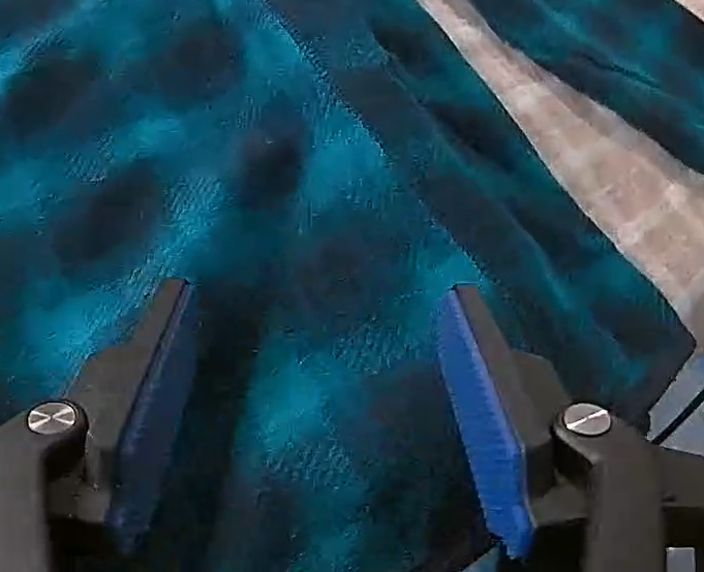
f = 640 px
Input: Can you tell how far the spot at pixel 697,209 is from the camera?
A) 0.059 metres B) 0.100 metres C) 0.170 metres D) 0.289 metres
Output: D
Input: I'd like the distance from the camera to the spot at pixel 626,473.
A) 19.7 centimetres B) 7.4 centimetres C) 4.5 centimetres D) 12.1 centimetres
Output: B
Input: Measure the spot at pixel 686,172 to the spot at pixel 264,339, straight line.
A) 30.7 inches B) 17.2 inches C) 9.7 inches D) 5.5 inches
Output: C
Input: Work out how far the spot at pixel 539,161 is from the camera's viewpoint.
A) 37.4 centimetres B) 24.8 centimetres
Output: B
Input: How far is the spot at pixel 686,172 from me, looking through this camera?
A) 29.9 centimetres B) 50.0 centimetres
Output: A
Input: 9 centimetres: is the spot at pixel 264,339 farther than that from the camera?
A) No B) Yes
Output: B
